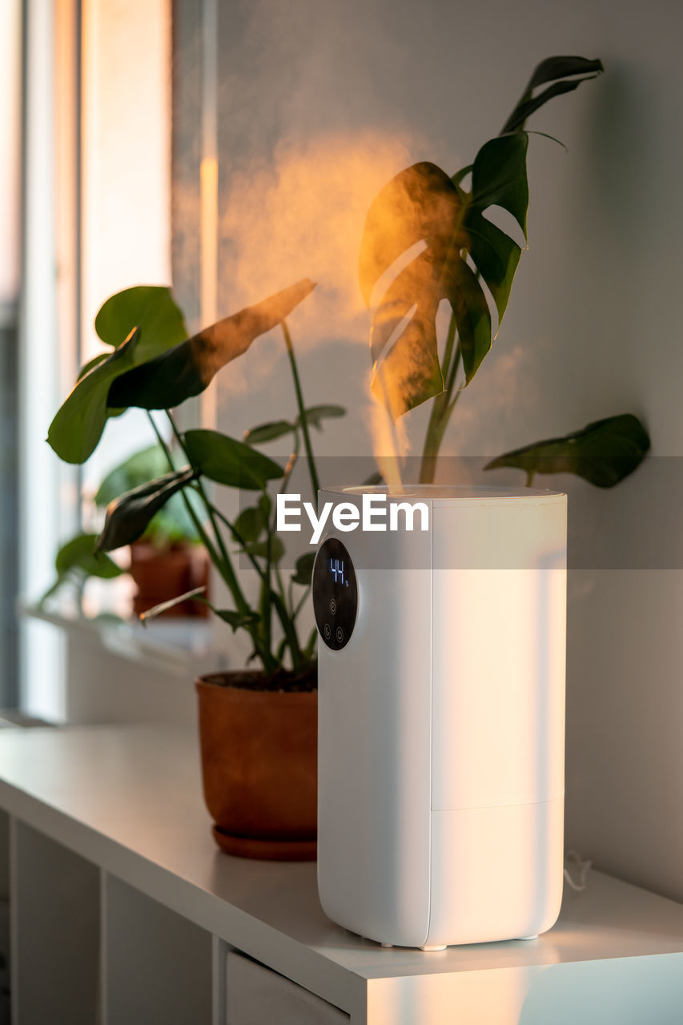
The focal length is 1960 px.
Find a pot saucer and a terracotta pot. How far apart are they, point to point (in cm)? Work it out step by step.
Pot saucer: at (266, 846), depth ≈ 144.1 cm
Terracotta pot: at (259, 765), depth ≈ 144.4 cm
Gap in the image plane ≈ 5.9 cm
Depth gap = 144.4 - 144.1 = 0.3 cm
Distance = sqrt(gap in the image plane^2 + depth gap^2) = sqrt(5.9^2 + 0.3^2) = 5.9 cm
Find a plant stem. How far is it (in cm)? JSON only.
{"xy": [212, 552], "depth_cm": 148.4}
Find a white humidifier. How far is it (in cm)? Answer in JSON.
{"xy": [440, 711], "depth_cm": 122.4}
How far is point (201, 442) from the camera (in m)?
1.43
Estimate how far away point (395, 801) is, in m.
1.23
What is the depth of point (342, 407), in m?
1.72
